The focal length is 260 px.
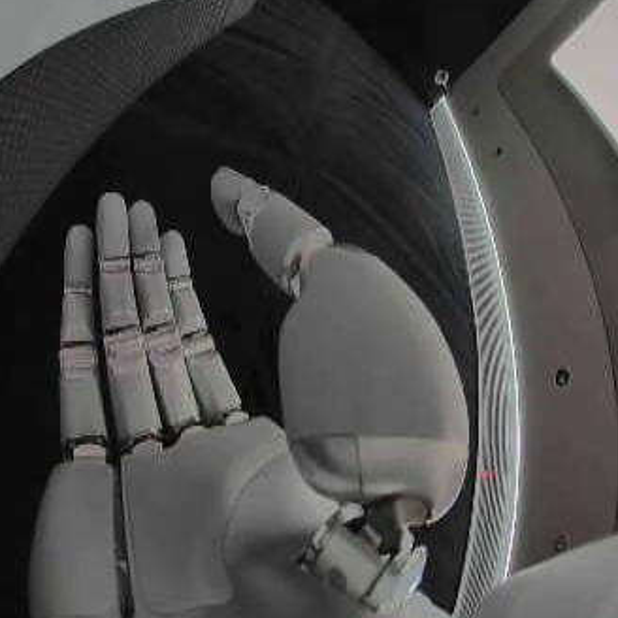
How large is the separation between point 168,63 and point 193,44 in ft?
0.289

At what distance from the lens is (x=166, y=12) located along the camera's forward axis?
0.197 metres

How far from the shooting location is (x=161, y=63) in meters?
0.263

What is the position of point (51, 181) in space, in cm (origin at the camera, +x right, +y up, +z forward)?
(-25.8, 10.1, 15.4)

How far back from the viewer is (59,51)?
0.087 m

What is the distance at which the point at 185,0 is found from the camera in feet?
0.720

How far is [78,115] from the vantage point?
151mm

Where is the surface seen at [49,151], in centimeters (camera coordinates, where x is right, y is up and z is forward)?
(-23.6, 11.6, 13.3)

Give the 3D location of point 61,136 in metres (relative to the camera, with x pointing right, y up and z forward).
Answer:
(-0.231, 0.131, 0.140)

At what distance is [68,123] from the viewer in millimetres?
142

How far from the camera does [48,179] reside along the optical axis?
147mm

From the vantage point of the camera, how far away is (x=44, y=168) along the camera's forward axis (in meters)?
0.135

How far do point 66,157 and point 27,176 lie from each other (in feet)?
0.198

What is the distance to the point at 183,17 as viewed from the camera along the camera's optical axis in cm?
24.4
